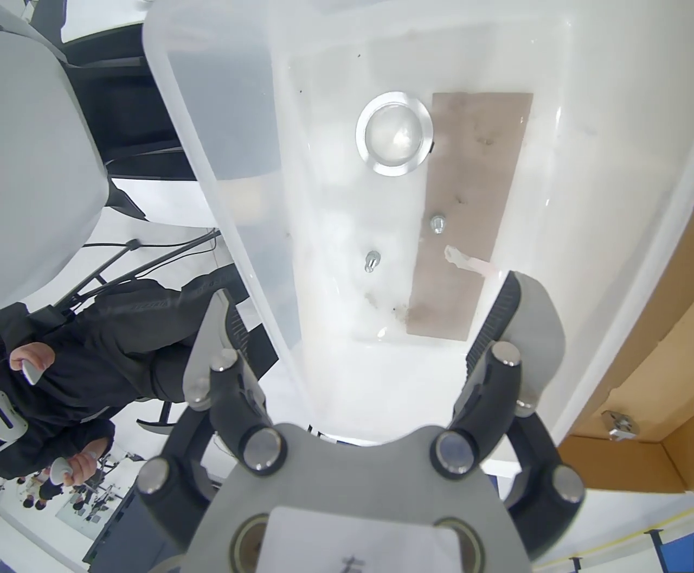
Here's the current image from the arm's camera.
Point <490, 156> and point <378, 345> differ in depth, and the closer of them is point <490, 156>.
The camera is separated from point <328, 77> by 164 mm.
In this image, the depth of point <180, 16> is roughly 85 mm.
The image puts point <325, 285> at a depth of 264 mm.
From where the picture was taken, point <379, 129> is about 174 mm away.
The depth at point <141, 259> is 1336 mm.
